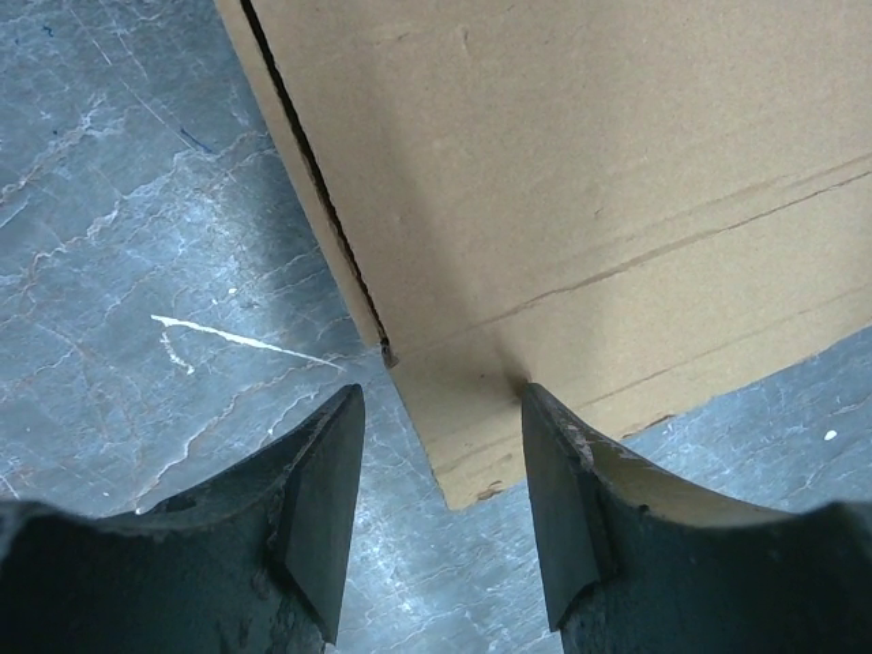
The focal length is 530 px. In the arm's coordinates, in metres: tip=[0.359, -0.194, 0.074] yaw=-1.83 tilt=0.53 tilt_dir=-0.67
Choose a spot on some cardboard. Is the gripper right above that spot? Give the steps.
Cardboard: pixel (601, 200)
Where the gripper would land: (435, 394)
Gap right in the image ≈ 0.039 m
Gap up in the image ≈ 0.054 m
Image right, in the arm's axes = (cos(yaw), sin(yaw)) = (cos(-1.83), sin(-1.83)) = (-0.256, -0.967)
Image up, in the arm's axes = (-sin(yaw), cos(yaw)) = (0.967, -0.256)
Move = gap right × image right + gap up × image up = 0.039 × (-0.256, -0.967) + 0.054 × (0.967, -0.256) = (0.042, -0.052) m
Goal = tip + move = (0.359, -0.194) + (0.042, -0.052) = (0.401, -0.246) m
Length of the move = √(0.042² + (-0.052)²) = 0.067 m
Lined up (within 0.02 m)? 0.067 ≥ 0.02, so no
